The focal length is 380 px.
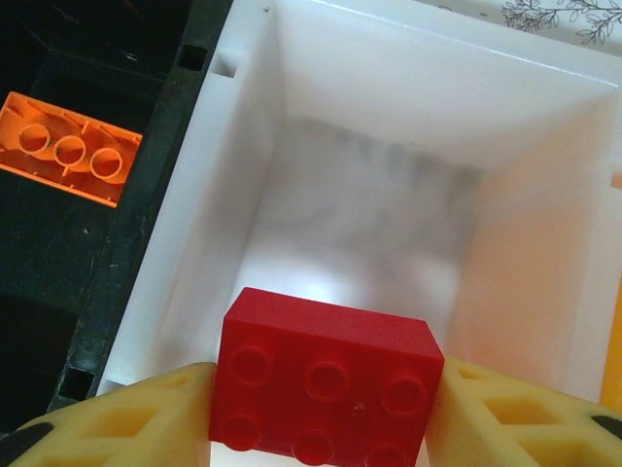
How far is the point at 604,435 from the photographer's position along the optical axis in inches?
2.27

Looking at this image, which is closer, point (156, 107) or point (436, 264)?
point (156, 107)

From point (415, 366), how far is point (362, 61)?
0.10 meters

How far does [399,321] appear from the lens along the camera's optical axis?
92mm

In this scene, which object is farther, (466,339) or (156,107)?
(466,339)

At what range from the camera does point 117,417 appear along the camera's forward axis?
0.233ft

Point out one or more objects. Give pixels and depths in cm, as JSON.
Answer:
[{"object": "open white container", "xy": [388, 87], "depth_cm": 14.2}, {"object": "red lego", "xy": [325, 384], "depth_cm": 7.8}]

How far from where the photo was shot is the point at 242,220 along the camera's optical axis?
6.05 inches

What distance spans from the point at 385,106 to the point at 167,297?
114mm

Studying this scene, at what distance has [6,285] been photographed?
0.17m

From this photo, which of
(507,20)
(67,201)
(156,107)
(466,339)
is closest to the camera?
(156,107)

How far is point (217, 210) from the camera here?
116 mm

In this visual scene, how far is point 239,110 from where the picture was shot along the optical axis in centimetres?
10.8

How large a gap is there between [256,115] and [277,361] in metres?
0.08

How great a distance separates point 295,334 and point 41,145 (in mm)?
145

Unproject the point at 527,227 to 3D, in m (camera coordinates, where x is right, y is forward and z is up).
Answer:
(0.074, 0.130, 0.002)

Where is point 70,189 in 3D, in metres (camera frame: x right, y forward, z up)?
(-0.099, 0.153, 0.018)

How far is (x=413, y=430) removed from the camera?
0.08 meters
